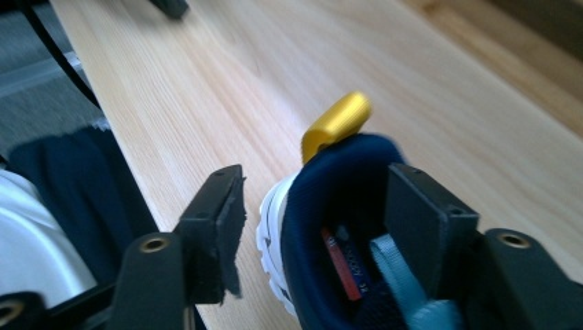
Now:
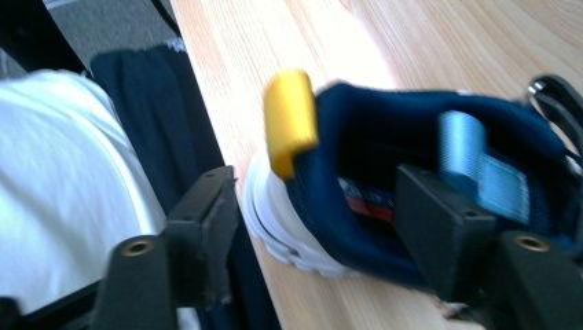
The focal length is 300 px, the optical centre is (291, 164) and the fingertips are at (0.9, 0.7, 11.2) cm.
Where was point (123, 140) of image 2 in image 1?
[51, 225]
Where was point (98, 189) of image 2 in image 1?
[24, 277]
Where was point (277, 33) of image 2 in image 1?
[198, 104]
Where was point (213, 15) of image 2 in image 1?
[135, 95]
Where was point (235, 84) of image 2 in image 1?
[163, 154]
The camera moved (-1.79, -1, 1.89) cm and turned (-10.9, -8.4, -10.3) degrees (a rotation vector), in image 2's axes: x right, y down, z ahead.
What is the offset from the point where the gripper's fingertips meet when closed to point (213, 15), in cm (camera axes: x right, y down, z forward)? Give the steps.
Same point in image 1: (135, 95)
Lens distortion: small
With the camera's turn undone = (135, 95) rotated by (10.9, 8.4, 10.3) degrees = (198, 14)
Disparity in x = 198 - 213 = -15 px
Pixels from centre = 198 - 291 = -93 px
Depth = (focal length * move right - pixels from centre * move ahead) / disparity = (300 * (-1.79) - (-93) * 1.89) / (-15) = (-537 - (-175.77)) / (-15) = -361.23 / (-15) = 24.1 cm
Right of the camera = (x - centre x) * depth / focal length = (213 - 291) * 24.1 / 300 = -6.3 cm
Down from the camera = (y - centre y) * depth / focal length = (15 - 164) * 24.1 / 300 = -12.0 cm
Offset = (right, down, depth) - fingertips = (-6.3, -12.0, 24.1) - (0.9, 0.7, 11.2) = (-7.2, -12.7, 12.9) cm
Would closing now pinch that exact spot? no
